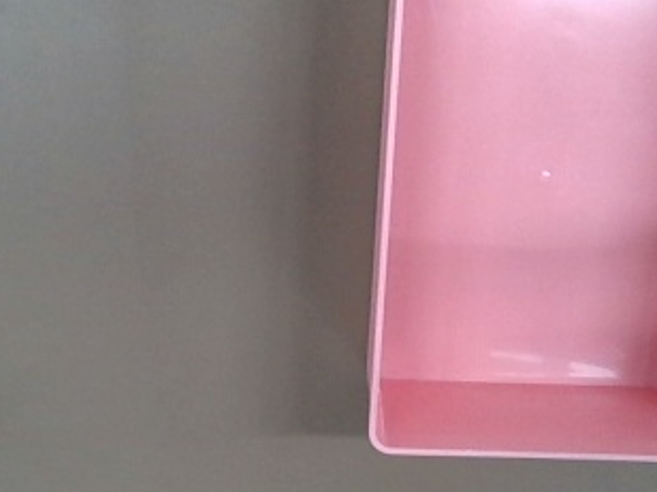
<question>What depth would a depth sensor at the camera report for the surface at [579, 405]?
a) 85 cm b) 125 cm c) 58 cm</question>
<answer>c</answer>
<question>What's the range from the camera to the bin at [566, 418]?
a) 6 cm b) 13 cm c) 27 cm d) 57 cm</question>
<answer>d</answer>
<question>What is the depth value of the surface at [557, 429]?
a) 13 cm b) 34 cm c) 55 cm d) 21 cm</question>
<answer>c</answer>
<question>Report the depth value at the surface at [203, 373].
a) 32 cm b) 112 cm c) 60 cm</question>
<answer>c</answer>
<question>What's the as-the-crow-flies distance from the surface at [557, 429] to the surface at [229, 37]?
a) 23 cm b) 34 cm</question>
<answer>b</answer>
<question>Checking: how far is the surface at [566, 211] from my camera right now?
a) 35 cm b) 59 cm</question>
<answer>b</answer>
